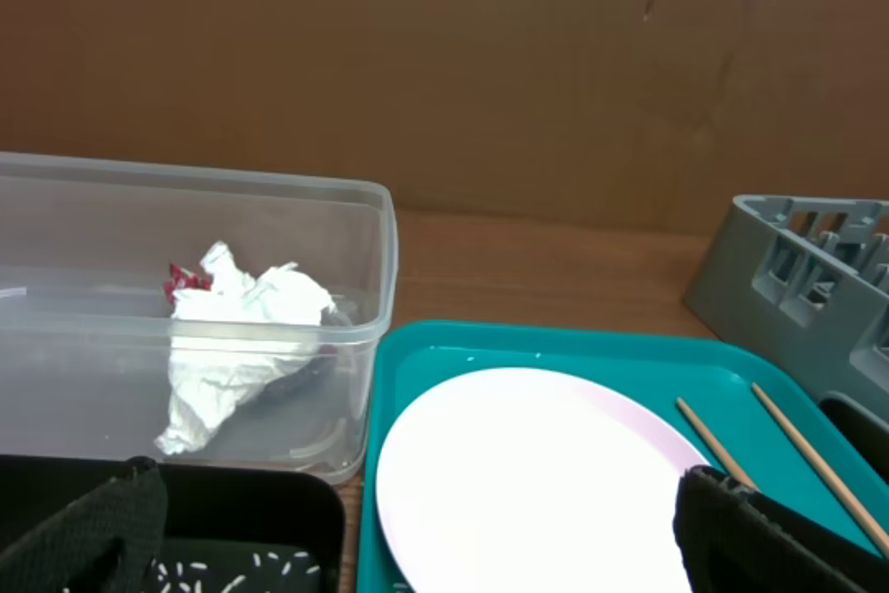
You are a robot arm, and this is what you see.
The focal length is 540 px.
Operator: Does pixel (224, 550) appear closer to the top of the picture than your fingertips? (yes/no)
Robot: No.
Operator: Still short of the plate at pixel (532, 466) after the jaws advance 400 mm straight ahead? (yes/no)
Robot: No.
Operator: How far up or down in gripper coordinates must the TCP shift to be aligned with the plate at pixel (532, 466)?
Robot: Down: 14.7 cm.
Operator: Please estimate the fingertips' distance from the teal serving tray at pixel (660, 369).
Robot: 35.6 cm.
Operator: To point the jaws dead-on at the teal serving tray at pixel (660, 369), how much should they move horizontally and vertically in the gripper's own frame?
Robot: Right: 18.0 cm and down: 15.3 cm.
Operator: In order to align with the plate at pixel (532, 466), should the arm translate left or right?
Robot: Right.
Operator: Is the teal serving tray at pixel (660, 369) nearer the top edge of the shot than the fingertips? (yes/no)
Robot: Yes.
